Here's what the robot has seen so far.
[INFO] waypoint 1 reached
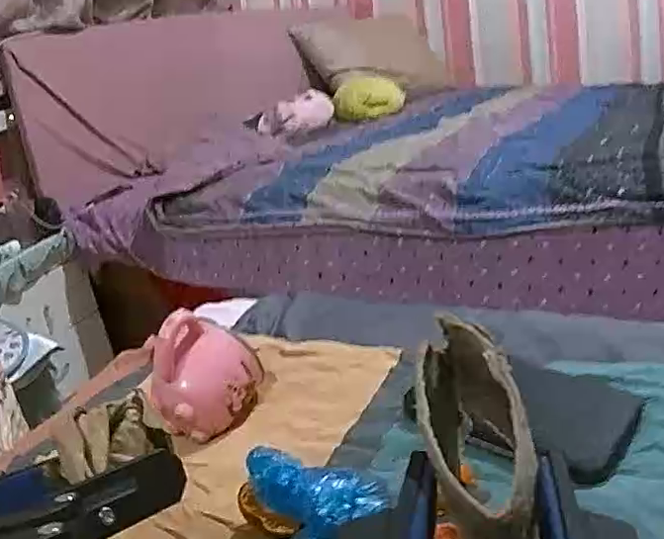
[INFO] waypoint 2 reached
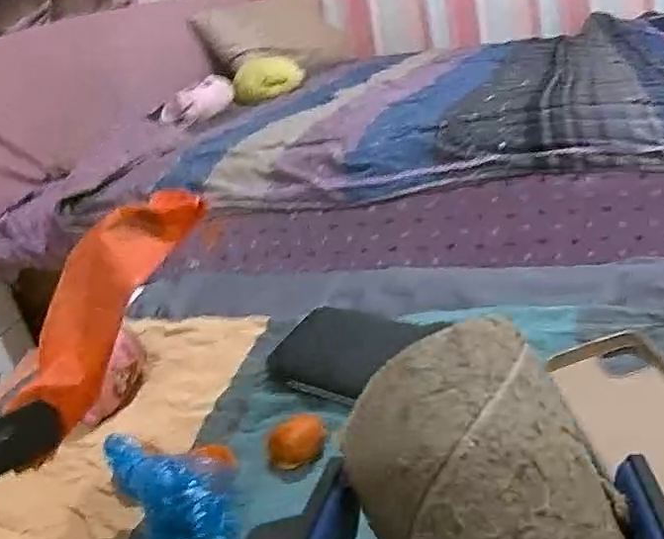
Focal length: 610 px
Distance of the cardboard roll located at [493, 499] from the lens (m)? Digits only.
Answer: 0.081
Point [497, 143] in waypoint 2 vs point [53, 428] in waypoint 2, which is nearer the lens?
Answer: point [53, 428] in waypoint 2
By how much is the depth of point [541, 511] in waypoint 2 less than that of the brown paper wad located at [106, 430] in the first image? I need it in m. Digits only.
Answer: 0.114
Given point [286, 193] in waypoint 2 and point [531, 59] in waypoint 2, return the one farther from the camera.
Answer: point [531, 59] in waypoint 2
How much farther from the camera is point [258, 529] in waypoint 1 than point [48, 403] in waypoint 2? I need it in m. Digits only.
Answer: 0.138
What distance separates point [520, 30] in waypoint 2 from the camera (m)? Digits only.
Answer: 2.583
